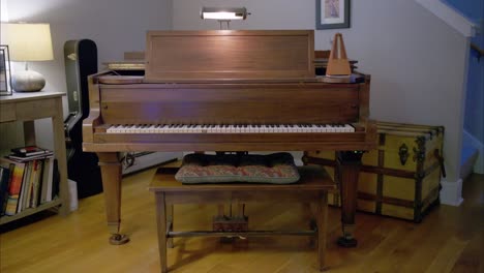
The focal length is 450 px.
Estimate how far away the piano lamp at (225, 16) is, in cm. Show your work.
Edges: (200, 14), (250, 14)
Physical span: about 28.9 cm
Apparent span = 250 - 200 = 50 px
Depth = focal length * physical span / apparent span = 450 * 28.9 / 50 = 260.1 cm
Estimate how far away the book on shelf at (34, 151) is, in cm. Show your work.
Edges: (11, 155), (50, 150)
Physical span: about 25.1 cm
Apparent span = sqrt((50 - 11)^2 + (155 - 150)^2) = 39 px
Depth = focal length * physical span / apparent span = 450 * 25.1 / 39 = 289.6 cm
